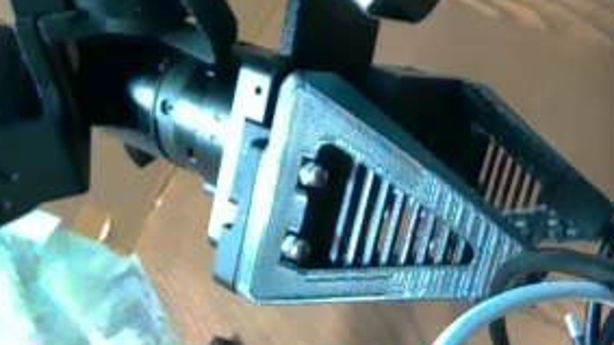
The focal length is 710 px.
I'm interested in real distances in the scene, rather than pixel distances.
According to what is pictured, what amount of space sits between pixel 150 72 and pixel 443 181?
0.446 feet

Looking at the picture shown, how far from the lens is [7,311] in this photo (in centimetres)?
98.9

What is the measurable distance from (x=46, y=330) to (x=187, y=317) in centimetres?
31.7

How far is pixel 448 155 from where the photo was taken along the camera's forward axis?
0.909 ft

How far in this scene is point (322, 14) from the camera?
232 mm

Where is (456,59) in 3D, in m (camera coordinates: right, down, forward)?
(0.133, -0.099, 0.606)

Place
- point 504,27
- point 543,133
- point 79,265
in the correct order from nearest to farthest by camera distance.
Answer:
point 543,133 < point 504,27 < point 79,265

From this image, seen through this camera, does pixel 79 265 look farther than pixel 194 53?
Yes

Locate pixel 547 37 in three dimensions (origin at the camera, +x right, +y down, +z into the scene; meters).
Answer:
(0.187, -0.104, 0.527)

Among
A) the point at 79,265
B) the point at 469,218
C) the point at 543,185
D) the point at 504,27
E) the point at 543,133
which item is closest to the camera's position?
the point at 469,218

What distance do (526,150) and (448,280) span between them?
93 mm

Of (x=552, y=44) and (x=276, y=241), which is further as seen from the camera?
(x=552, y=44)

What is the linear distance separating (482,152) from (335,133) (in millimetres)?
103

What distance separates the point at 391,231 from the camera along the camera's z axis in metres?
0.190

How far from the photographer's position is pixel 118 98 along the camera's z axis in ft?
0.921

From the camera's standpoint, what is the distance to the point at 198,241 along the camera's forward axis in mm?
861

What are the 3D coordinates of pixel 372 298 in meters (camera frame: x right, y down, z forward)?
(0.019, 0.035, 0.193)

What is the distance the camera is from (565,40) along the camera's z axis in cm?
51.0

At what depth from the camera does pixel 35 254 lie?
38.63 inches

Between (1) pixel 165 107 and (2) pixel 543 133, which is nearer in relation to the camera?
(1) pixel 165 107

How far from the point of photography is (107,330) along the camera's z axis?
3.464 ft

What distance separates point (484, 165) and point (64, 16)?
16.2cm

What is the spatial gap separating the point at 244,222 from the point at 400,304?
0.358 metres
